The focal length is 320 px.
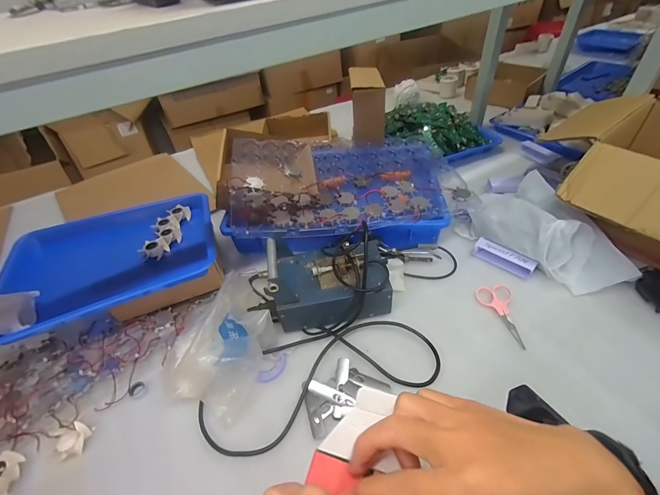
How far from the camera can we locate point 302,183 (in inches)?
25.19

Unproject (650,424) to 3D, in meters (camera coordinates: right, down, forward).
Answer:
(0.401, 0.222, 0.405)

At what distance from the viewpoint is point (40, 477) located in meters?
0.408

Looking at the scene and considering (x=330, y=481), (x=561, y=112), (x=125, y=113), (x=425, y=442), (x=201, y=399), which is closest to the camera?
(x=425, y=442)

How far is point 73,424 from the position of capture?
43.9 cm

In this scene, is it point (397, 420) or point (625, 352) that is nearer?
point (397, 420)

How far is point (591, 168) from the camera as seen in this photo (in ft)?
1.638

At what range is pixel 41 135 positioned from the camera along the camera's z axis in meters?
1.539

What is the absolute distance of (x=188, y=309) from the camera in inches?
22.23

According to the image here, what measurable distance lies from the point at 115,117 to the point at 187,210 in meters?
1.375

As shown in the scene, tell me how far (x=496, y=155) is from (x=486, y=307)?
50.4cm

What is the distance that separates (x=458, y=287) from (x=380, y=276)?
156 millimetres

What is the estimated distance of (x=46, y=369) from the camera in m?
0.502

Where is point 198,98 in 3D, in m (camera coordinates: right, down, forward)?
(-0.697, -0.792, 1.714)

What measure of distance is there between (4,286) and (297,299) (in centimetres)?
45.0

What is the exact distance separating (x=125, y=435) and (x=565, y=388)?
1.948 ft

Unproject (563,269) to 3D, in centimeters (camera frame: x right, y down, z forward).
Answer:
(38.8, 3.7, 53.6)

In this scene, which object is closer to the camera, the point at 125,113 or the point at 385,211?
the point at 385,211

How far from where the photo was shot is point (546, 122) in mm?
835

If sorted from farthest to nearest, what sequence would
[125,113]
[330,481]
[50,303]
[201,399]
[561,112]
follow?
[125,113] > [561,112] > [50,303] > [201,399] > [330,481]

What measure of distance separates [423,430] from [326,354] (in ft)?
0.957

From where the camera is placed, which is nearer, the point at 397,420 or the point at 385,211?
the point at 397,420

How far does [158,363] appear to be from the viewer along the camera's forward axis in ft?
1.652
